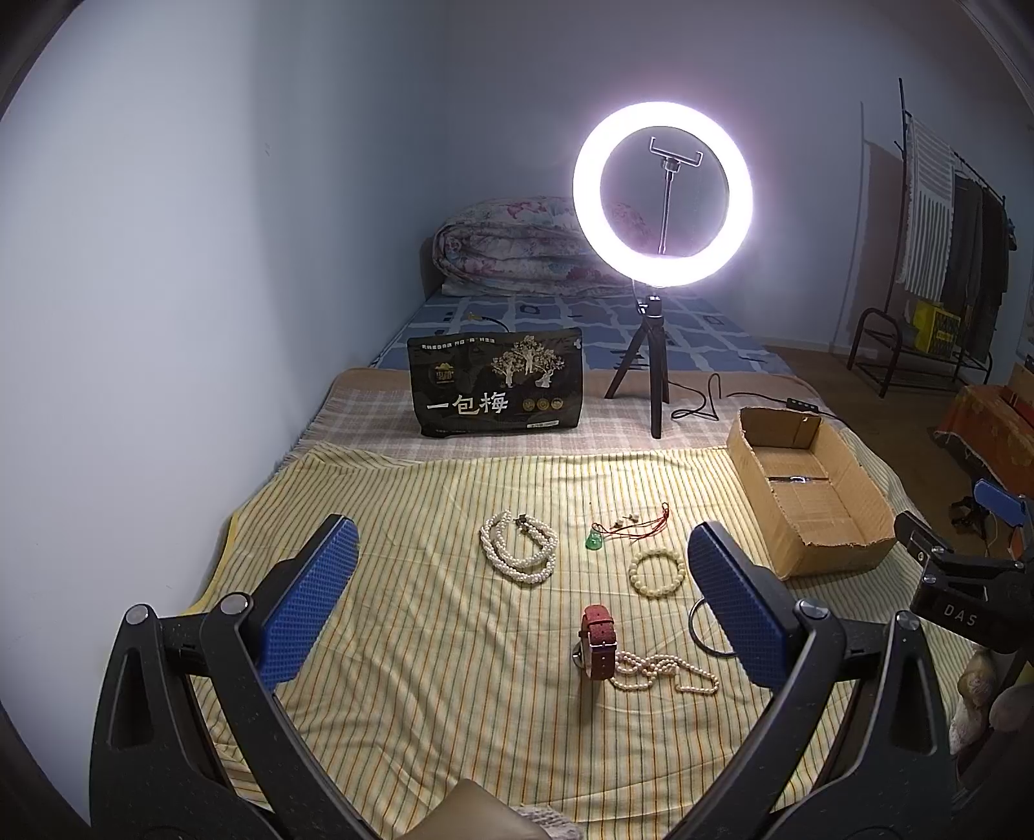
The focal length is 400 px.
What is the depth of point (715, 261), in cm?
49.2
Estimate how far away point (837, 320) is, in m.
1.75
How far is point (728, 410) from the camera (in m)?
0.64
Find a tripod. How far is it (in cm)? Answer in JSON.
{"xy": [651, 327], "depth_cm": 55.5}
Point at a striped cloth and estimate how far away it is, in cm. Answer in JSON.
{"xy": [439, 674], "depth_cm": 27.2}
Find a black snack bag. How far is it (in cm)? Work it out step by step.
Location: (472, 380)
Edge pixels: (411, 387), (582, 376)
Size in the image = √((582 - 411)² + (387 - 376)²) = 171 px
True size ≈ 24.0 cm
Depth = focal length × true size / size in the image = 400 × 24.0 / 171 = 56.1 cm
